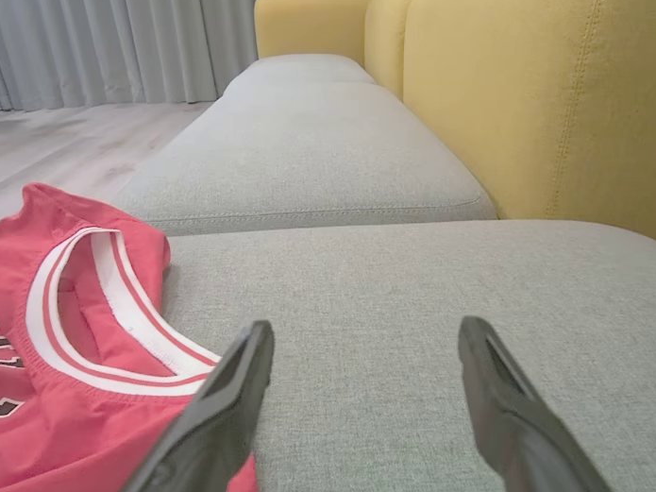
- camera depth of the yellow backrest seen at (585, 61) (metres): 0.524
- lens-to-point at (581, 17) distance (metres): 0.521
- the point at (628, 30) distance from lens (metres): 0.496
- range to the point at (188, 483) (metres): 0.068
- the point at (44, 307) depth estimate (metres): 0.268
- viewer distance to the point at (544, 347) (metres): 0.271
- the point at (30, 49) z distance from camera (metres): 3.396
